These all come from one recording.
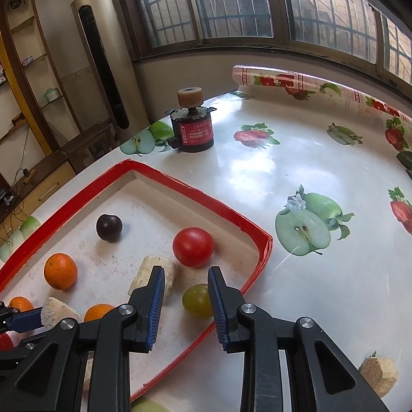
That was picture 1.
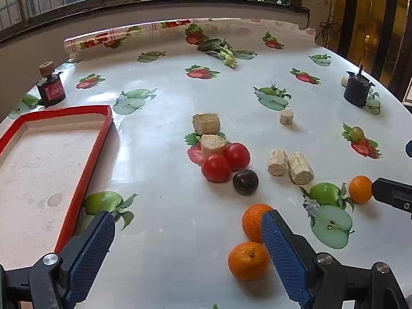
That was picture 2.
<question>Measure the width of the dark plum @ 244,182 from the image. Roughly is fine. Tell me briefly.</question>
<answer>3 centimeters, roughly.</answer>
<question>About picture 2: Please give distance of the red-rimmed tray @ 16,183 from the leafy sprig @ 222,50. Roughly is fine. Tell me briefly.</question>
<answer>Best guess: 56 centimeters.</answer>
